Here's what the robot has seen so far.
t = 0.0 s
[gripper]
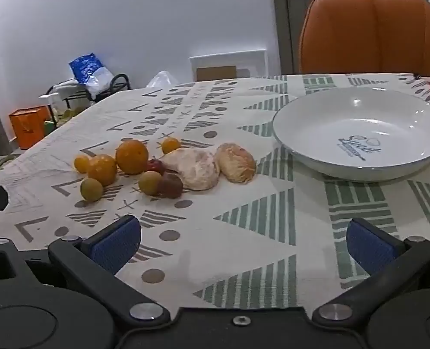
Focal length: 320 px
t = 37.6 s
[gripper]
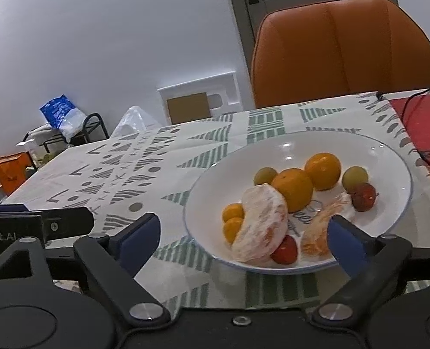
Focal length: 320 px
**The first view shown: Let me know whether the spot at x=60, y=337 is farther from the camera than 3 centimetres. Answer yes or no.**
yes

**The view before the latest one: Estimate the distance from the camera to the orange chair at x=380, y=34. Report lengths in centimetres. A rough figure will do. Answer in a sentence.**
It's 75 centimetres away.

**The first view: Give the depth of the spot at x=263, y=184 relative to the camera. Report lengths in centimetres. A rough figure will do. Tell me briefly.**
Estimated at 32 centimetres.

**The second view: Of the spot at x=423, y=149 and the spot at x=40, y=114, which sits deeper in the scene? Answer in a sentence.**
I'd go with the spot at x=40, y=114.

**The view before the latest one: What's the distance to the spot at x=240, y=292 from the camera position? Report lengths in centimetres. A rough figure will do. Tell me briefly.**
22 centimetres from the camera.

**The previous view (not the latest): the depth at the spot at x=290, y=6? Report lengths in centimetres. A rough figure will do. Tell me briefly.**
Around 156 centimetres.

